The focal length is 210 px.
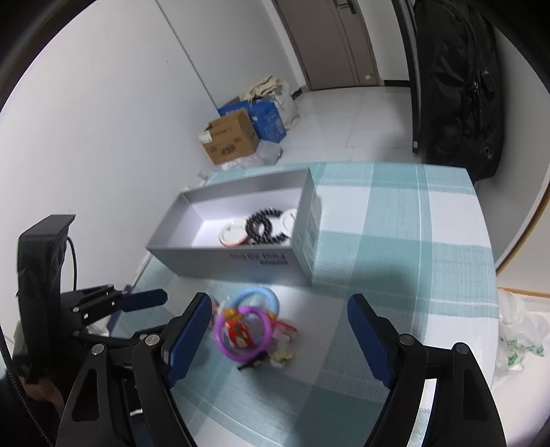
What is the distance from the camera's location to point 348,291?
0.171 metres

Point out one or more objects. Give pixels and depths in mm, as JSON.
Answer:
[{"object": "checked bench", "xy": [406, 247], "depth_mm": 174}]

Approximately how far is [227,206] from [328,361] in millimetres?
216

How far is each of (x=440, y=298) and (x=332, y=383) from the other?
0.109m

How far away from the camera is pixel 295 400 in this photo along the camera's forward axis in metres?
0.126

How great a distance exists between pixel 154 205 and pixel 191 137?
44.3cm

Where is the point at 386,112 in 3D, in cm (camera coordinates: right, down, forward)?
(78.5, -93.1, 121.3)

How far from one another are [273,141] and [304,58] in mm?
1476

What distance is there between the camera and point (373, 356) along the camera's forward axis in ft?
0.236

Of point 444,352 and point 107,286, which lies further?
point 107,286

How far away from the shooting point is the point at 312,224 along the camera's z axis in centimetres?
20.0

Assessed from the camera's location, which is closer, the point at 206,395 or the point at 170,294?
the point at 206,395

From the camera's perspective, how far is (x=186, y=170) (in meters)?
1.060

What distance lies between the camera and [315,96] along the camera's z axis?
1.831m

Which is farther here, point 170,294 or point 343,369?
point 170,294

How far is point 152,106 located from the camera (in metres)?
0.772

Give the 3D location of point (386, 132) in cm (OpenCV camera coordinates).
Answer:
(63.7, -63.6, 104.1)

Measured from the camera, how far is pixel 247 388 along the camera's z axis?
0.143 metres
